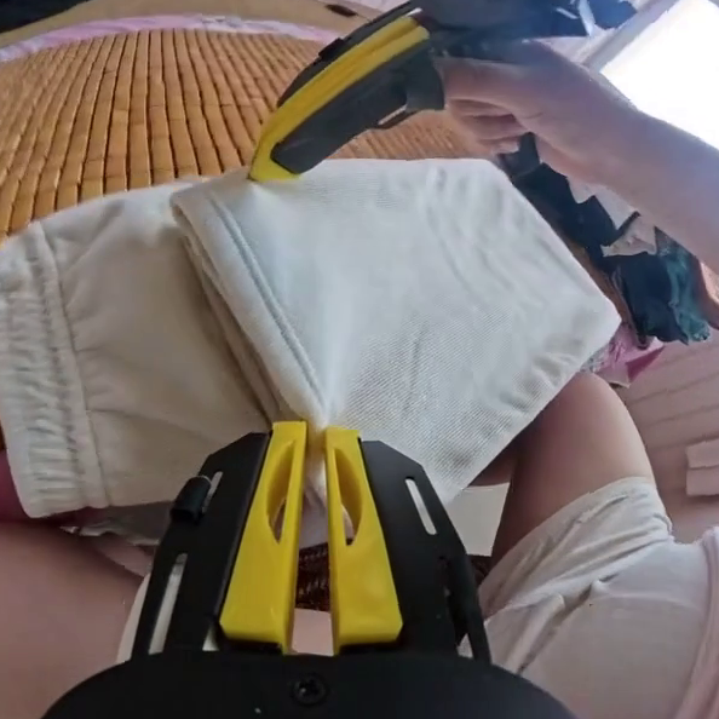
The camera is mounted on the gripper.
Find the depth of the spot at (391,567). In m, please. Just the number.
0.066
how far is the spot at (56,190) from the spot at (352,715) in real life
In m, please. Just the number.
0.519
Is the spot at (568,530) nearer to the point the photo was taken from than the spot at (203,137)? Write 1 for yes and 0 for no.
1
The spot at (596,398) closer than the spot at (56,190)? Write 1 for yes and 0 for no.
0
